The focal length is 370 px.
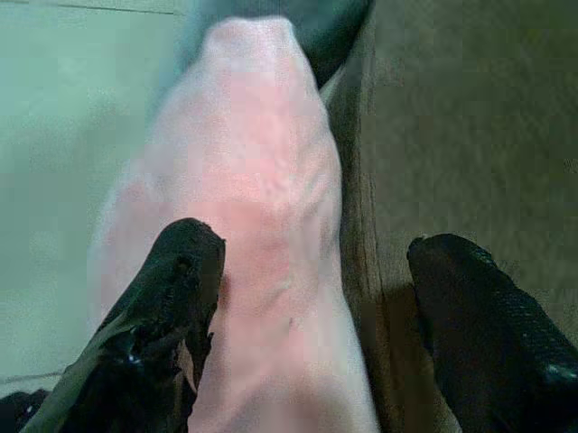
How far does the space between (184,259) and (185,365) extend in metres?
0.021

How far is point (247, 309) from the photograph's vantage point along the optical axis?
4.42 inches

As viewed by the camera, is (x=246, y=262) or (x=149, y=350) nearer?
(x=149, y=350)

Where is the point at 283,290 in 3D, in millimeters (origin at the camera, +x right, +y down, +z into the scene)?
(-3, 24, 117)

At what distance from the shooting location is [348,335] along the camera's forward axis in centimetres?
12.4

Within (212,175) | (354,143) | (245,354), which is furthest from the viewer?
(354,143)

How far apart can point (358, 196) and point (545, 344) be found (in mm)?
104

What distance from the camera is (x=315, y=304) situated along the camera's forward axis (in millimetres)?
121

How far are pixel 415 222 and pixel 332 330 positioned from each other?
0.061 metres

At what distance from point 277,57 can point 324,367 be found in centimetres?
14.6

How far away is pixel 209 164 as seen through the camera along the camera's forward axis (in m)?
0.142

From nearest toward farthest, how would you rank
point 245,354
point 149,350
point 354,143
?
point 149,350, point 245,354, point 354,143

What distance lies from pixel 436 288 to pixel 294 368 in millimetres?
50

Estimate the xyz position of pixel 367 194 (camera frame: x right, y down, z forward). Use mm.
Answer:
(33, -8, 159)

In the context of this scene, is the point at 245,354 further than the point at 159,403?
Yes

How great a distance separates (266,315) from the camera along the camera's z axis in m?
0.113

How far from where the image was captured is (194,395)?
7.5 cm

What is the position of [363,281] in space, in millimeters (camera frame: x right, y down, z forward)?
(28, 27, 144)

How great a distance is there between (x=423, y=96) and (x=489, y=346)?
142 millimetres

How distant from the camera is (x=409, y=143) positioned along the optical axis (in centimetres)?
16.9

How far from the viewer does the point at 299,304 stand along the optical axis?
0.118m

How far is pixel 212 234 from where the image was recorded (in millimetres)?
96

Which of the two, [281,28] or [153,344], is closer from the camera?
[153,344]
